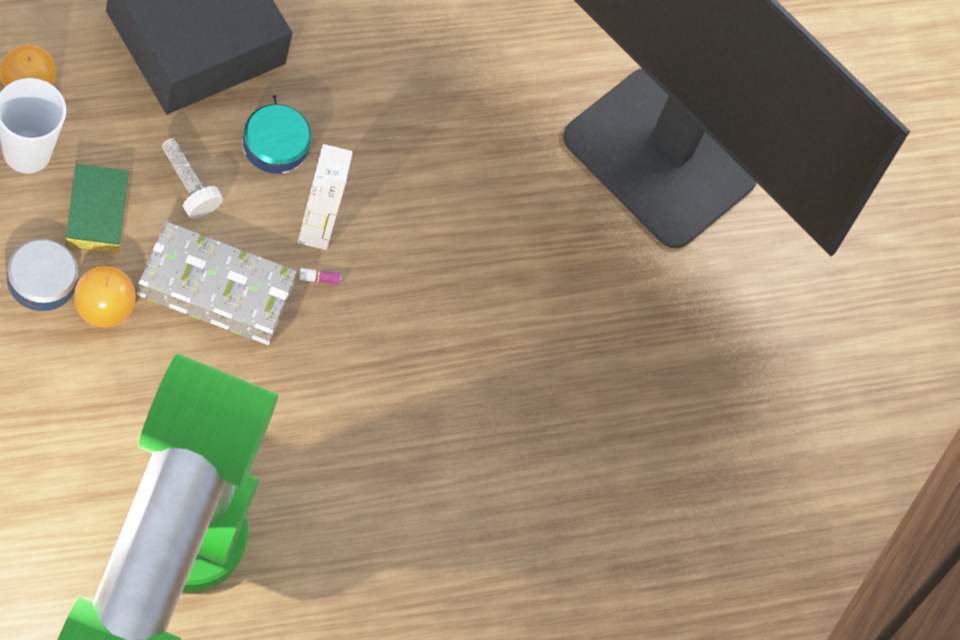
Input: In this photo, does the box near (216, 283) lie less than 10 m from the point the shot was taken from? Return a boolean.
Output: True
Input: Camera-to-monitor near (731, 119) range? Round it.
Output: 3.9 m
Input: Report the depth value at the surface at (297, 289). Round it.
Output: 4.0 m
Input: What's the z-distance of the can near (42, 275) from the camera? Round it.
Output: 3.9 m
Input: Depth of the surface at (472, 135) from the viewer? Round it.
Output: 4.1 m
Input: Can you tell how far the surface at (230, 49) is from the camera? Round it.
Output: 4.0 m
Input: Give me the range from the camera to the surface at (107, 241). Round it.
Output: 3.9 m
